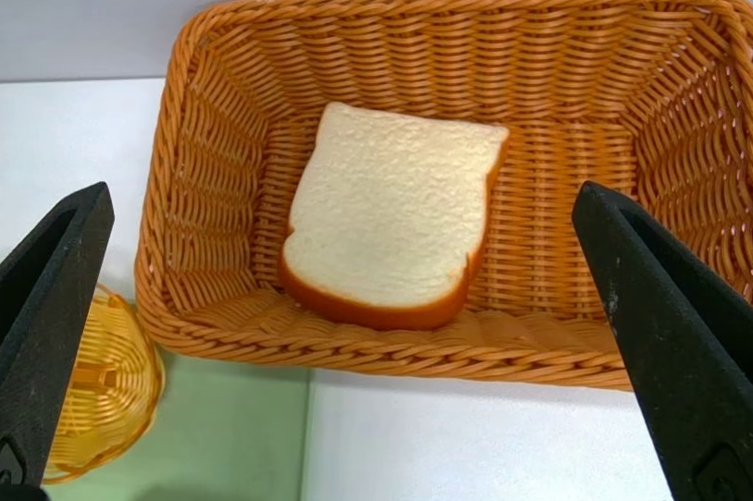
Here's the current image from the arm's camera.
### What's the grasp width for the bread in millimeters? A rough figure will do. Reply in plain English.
About 100 millimeters across.

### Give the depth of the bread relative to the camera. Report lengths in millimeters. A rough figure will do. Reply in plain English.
I'd estimate 302 millimeters.

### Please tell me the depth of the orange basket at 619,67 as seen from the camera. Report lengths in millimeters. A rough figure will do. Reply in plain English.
325 millimeters.

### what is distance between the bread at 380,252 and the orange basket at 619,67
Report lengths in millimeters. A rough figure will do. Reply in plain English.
roughly 169 millimeters

